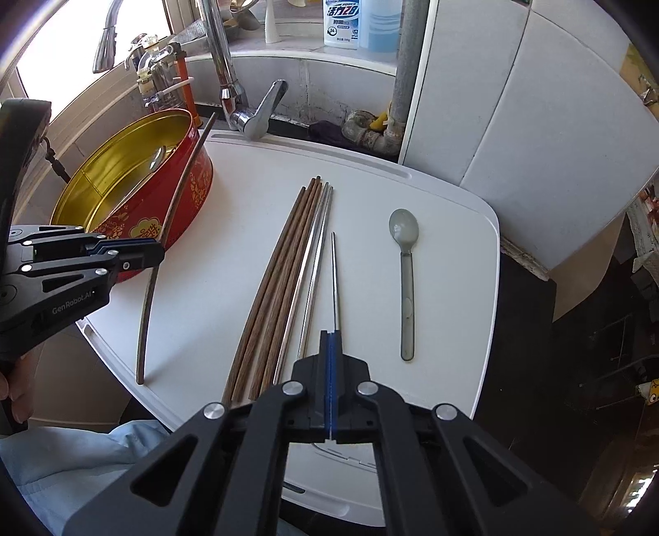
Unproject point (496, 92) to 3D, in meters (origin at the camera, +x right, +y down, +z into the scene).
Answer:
(0.168, -0.186, 0.166)

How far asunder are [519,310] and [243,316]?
343 millimetres

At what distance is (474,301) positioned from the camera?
221mm

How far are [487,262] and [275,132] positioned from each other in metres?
0.423

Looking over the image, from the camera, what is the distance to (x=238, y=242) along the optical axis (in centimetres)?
25.2

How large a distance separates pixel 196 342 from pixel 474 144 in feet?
1.208

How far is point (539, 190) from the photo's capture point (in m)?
0.215

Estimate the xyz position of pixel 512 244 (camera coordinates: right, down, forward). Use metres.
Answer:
(0.270, -0.044, 0.306)

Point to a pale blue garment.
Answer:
[73, 462]

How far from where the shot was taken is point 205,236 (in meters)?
0.257

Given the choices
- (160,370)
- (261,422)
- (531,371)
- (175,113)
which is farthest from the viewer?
(175,113)

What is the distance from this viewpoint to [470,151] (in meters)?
0.248

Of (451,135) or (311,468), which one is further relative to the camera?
(451,135)

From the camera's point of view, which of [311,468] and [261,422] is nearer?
[261,422]

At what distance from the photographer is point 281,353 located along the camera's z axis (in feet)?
0.649

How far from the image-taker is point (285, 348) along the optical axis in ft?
0.658

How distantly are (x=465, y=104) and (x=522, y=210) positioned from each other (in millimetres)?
156

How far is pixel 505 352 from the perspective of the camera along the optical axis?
0.812ft
